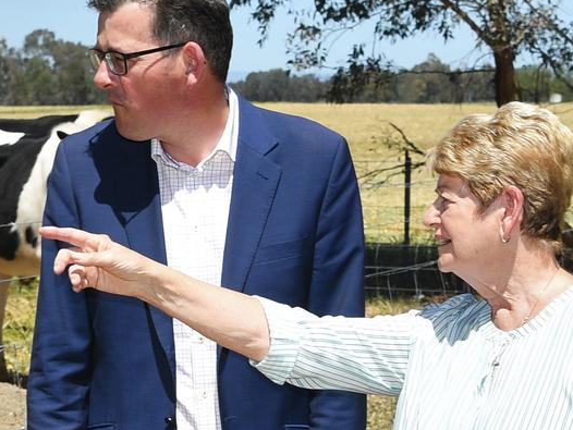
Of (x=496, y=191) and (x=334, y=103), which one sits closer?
(x=496, y=191)

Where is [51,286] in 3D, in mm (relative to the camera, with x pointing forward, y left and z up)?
(2371, 551, -169)

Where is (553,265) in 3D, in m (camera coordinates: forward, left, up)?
(1.96, -0.52, -0.10)

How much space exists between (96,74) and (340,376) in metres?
0.91

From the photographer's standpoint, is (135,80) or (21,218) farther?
(21,218)

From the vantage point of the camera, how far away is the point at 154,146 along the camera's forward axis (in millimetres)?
2455

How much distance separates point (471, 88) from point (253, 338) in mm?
9770

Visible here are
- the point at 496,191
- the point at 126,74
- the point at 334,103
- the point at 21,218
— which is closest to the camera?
the point at 496,191

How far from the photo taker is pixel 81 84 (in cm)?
7472

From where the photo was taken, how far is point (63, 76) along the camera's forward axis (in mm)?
77365

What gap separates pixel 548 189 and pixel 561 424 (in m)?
0.44

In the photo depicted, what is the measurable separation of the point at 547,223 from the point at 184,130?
92cm

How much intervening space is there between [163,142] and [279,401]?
2.24 ft

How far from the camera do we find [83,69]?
75527 millimetres

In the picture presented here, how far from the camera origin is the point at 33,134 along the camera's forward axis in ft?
24.4

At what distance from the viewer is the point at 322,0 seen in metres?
9.63

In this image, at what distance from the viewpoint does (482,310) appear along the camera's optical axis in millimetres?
2047

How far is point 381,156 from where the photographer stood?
1327 inches

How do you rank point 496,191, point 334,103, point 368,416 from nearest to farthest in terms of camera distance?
point 496,191
point 368,416
point 334,103

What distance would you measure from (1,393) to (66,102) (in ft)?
239

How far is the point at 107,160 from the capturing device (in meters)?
2.45

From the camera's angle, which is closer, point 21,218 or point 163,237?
point 163,237

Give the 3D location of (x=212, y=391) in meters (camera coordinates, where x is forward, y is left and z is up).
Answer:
(2.37, 0.17, -0.42)
